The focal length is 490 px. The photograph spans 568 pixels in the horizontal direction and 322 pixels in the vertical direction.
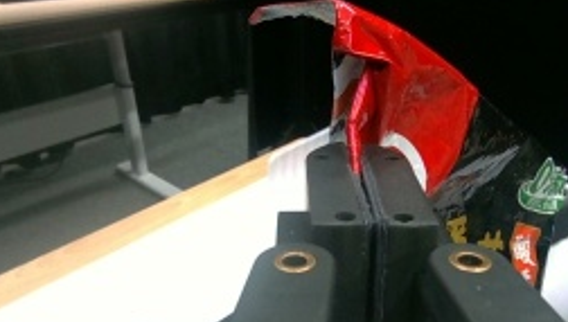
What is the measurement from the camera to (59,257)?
1.585 ft

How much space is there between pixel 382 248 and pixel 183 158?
2.116m

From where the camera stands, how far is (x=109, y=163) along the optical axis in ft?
7.103

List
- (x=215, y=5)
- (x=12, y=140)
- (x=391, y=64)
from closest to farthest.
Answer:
(x=391, y=64), (x=215, y=5), (x=12, y=140)

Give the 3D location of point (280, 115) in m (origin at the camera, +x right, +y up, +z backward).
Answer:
(-0.008, 0.152, -1.707)

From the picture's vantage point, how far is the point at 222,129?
8.031 feet

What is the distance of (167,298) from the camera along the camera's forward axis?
0.412 m

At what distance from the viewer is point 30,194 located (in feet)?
6.328

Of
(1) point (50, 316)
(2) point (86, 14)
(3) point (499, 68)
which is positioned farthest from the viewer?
(2) point (86, 14)

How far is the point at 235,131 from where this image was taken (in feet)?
7.958

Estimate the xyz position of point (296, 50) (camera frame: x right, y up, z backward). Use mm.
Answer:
(43, 348, -1589)

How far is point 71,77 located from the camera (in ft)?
6.815

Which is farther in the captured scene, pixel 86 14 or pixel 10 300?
pixel 86 14

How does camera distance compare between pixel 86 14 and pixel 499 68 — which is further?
pixel 86 14

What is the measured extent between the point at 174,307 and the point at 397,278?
0.350 metres

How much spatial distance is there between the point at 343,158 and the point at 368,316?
0.038 metres

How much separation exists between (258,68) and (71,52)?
2.849 feet

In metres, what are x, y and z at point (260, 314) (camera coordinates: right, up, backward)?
(-0.003, -0.020, -0.063)

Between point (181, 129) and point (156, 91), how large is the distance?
0.222m

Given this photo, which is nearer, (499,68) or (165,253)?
(165,253)

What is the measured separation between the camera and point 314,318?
62 millimetres

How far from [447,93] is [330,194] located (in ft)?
0.189

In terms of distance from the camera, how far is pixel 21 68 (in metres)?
1.949
